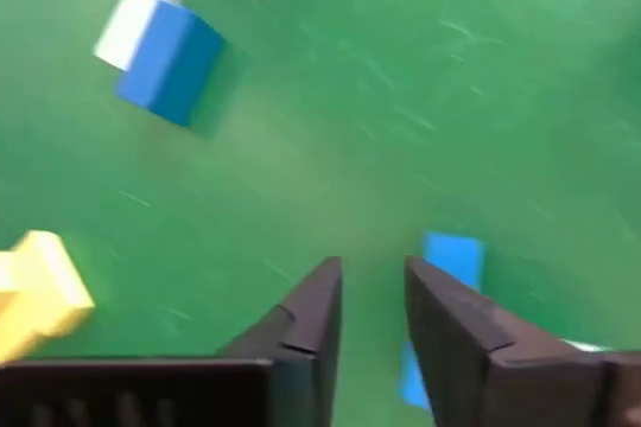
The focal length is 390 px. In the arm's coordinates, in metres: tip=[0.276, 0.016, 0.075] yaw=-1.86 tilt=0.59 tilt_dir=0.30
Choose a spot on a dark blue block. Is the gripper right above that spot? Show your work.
Dark blue block: pixel (448, 257)
Going straight down, the gripper lands at: (425, 268)
Offset right in the picture: about 0.011 m
Offset up in the picture: about 0.005 m
Picture right, in the arm's axes = (cos(yaw), sin(yaw)) = (cos(-1.86), sin(-1.86)) = (-0.285, -0.958)
Picture up, in the arm's axes = (-sin(yaw), cos(yaw)) = (0.958, -0.285)
Move = offset right * picture right + offset up * picture up = 0.011 * (-0.285, -0.958) + 0.005 * (0.958, -0.285) = (0.002, -0.012) m
New position = tip + move = (0.276, 0.016) + (0.002, -0.012) = (0.278, 0.004) m
Distance to move = sqrt(0.002^2 + (-0.012)^2) = 0.012 m
Lined up (within 0.02 m)? 0.012 < 0.02, so yes
